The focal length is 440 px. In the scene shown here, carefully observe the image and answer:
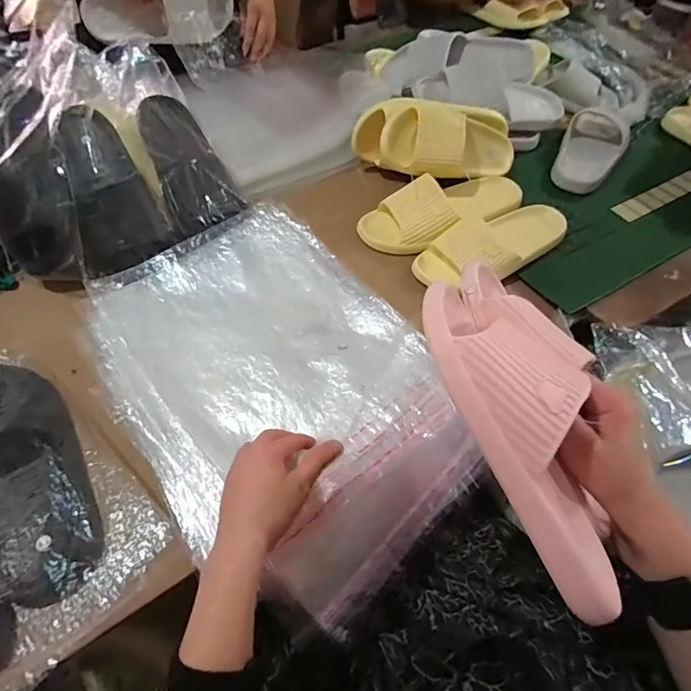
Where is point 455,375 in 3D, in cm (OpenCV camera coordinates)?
(7.3, 2.0, 28.7)

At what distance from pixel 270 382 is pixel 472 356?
12.08 inches

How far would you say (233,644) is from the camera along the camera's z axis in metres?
0.318

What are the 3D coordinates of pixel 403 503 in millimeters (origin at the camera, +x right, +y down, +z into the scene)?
(64, 173, 475)

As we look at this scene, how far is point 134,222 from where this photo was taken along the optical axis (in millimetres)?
619

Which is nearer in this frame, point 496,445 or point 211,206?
point 496,445

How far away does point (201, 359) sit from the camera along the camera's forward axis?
1.797 feet

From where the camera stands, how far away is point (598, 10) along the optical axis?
47.05 inches

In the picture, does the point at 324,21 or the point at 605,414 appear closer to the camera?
the point at 605,414

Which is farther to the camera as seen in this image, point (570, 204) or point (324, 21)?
point (324, 21)

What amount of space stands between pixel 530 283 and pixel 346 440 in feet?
1.223

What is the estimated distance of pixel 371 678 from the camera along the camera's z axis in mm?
437

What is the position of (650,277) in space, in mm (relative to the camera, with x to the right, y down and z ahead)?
(456, -101, 650)

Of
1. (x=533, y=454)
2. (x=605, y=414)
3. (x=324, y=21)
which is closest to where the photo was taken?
(x=533, y=454)

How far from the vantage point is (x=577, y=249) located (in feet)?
2.220

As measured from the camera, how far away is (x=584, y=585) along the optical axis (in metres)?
0.281

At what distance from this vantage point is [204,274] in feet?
2.046

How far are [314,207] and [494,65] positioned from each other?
1.367ft

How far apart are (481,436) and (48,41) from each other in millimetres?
773

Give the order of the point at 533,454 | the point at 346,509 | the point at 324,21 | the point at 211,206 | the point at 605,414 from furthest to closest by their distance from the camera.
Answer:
the point at 324,21 → the point at 211,206 → the point at 346,509 → the point at 605,414 → the point at 533,454

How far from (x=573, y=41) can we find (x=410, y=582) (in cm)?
126.5

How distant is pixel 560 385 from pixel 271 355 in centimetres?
35.7

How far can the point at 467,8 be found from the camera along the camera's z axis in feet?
4.060
